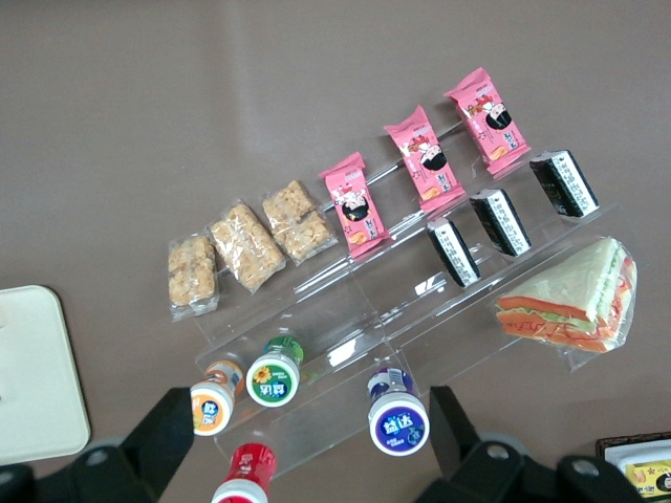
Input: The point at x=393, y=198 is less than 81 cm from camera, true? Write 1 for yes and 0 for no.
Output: 1
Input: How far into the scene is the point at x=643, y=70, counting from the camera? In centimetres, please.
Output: The camera is 55 cm from the point at x=643, y=70.
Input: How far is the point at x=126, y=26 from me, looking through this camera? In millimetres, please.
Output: Approximately 555 mm.
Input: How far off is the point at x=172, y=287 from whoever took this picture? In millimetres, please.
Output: Its depth is about 548 mm.
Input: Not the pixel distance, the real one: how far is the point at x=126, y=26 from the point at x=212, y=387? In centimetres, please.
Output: Straight line: 50 cm.
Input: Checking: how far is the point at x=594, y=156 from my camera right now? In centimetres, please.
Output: Estimated at 56 cm.
